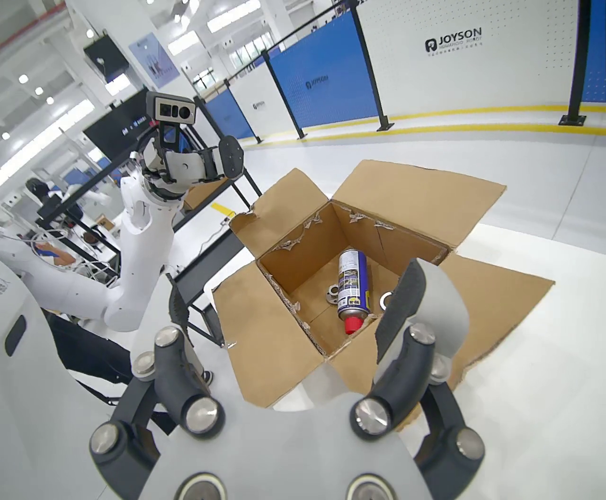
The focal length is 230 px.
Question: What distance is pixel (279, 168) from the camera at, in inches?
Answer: 115.7 inches

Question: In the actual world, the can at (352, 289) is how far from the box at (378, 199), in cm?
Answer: 18.9 centimeters

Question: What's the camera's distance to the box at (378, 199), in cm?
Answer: 45.7 centimeters

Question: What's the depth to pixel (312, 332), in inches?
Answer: 20.5 inches

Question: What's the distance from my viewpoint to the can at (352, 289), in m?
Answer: 0.469 meters

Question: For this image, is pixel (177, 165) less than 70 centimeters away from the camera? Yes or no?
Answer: Yes

